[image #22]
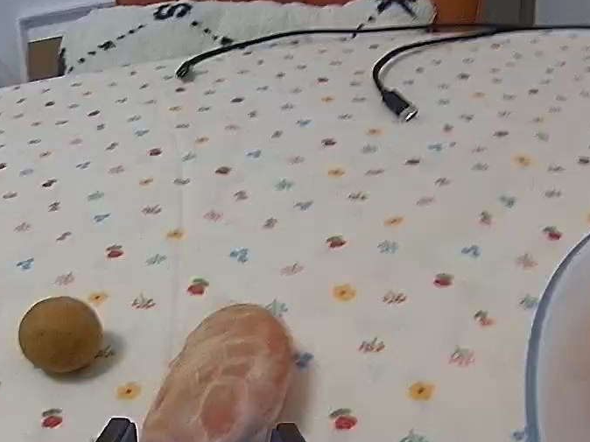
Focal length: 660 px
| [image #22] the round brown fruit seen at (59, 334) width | 3 cm |
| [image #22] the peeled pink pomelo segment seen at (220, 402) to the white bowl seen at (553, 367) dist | 8 cm |
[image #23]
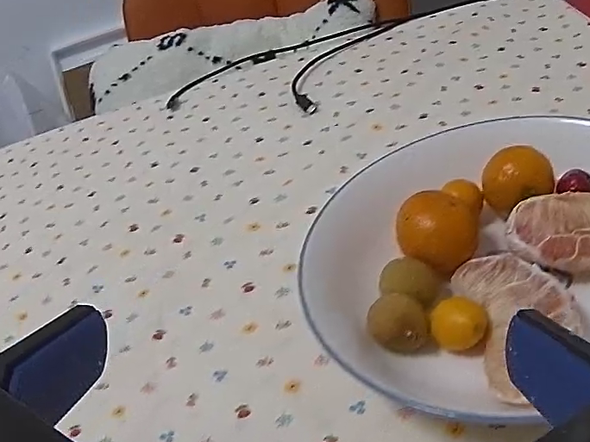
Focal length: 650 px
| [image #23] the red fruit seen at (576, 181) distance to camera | 31 cm |
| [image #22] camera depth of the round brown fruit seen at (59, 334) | 20 cm |
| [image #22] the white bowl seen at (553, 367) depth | 14 cm |
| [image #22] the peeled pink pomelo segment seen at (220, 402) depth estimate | 15 cm |
